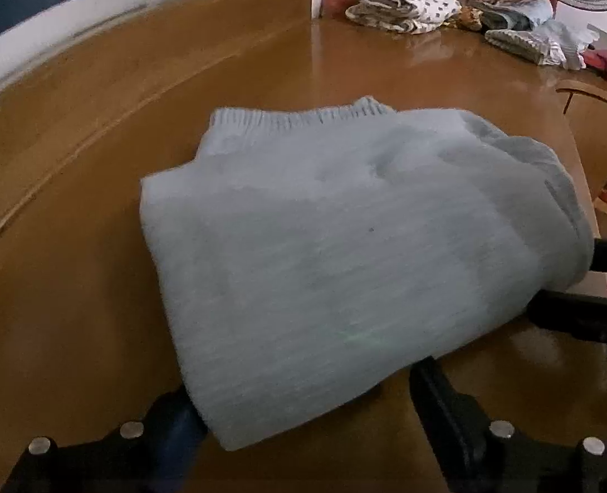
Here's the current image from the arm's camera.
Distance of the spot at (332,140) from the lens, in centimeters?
15.0 centimeters
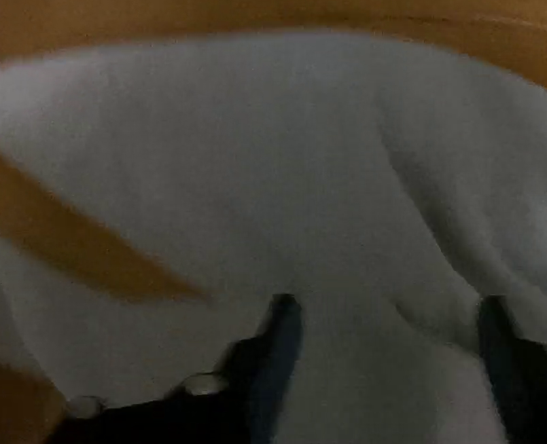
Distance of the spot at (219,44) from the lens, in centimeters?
25.9 centimeters
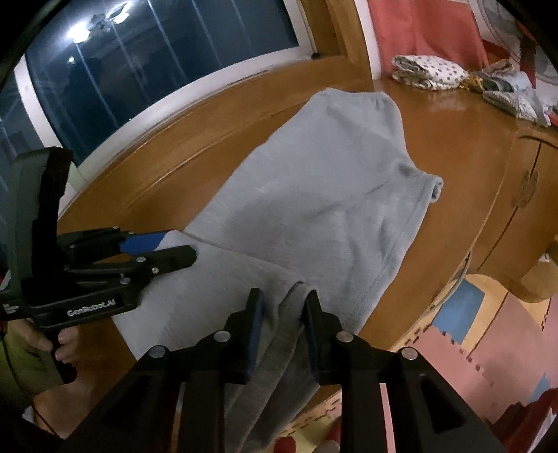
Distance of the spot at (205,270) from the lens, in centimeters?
14.8 centimeters
